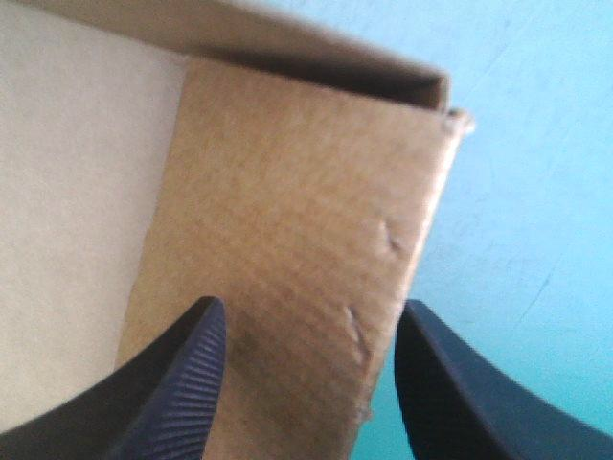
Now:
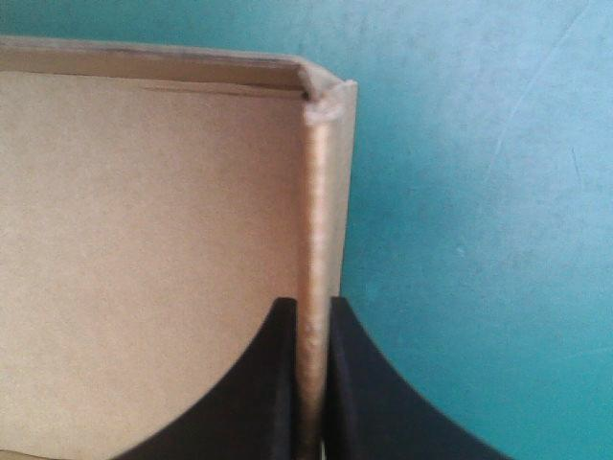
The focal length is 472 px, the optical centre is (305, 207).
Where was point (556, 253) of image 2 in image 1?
[470, 248]
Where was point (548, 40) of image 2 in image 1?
[472, 77]
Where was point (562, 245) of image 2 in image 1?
[474, 242]
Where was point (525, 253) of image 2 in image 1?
[446, 247]
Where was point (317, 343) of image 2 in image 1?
moved
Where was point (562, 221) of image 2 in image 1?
[475, 222]
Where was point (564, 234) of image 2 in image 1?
[476, 232]
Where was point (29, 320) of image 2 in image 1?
out of view
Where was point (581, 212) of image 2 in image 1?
[489, 215]
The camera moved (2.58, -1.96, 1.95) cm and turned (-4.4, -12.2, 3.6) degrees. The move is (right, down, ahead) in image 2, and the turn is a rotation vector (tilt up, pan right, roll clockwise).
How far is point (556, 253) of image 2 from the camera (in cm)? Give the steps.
In image 1: (470, 248)
Lens distortion: small
With the camera's turn undone = (470, 248) rotated by (4.4, 12.2, -3.6) degrees = (595, 199)
Parallax in y = 199 − 253 = -54 px
Pixels from centre = 199 − 207 = -8 px
Depth = (focal length × move down − pixels from centre × move ahead) ÷ parallax = (472 × (-1.96) − (-8) × 1.95) ÷ (-54) = (-925.12 − (-15.6)) ÷ (-54) = -909.52 ÷ (-54) = 16.8 cm
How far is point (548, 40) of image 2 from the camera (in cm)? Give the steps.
In image 1: (472, 77)
Lens distortion: small
With the camera's turn undone = (472, 77) rotated by (4.4, 12.2, -3.6) degrees = (592, 5)
Parallax in x = 592 − 548 = 44 px
Pixels from centre = 592 − 305 = 287 px
Depth = (focal length × move right − pixels from centre × move ahead) ÷ parallax = (472 × 2.58 − 287 × 1.95) ÷ 44 = (1217.76 − 559.65) ÷ 44 = 658.11 ÷ 44 = 15.0 cm
